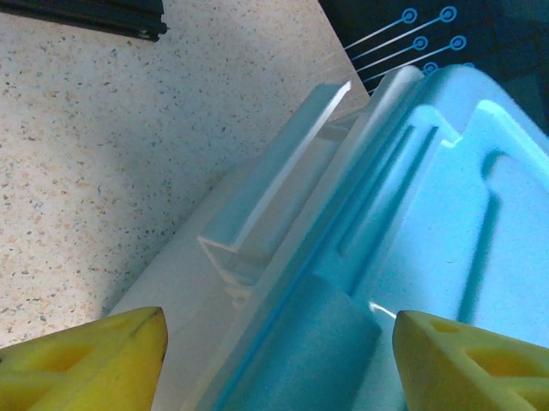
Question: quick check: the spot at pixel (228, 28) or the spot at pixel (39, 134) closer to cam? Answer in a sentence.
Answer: Comparing the spot at pixel (228, 28) and the spot at pixel (39, 134), the smaller distance from the camera belongs to the spot at pixel (39, 134).

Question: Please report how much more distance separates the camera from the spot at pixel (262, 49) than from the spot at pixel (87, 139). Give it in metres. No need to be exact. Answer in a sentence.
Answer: The distance from the camera to the spot at pixel (262, 49) exceeds that to the spot at pixel (87, 139) by 0.12 m.

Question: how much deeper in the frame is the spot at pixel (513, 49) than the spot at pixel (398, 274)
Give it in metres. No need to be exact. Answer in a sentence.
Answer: Compared with the spot at pixel (398, 274), the spot at pixel (513, 49) is farther from the lens by 0.27 m.

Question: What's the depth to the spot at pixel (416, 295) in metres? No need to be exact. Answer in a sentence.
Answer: The distance from the camera to the spot at pixel (416, 295) comes out to 0.11 m.

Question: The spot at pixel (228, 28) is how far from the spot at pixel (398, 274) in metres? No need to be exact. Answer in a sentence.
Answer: The spot at pixel (398, 274) and the spot at pixel (228, 28) sit about 0.29 m from each other.

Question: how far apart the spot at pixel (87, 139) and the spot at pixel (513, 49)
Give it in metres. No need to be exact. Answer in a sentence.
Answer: A straight line from the spot at pixel (87, 139) to the spot at pixel (513, 49) would be 0.45 m long.

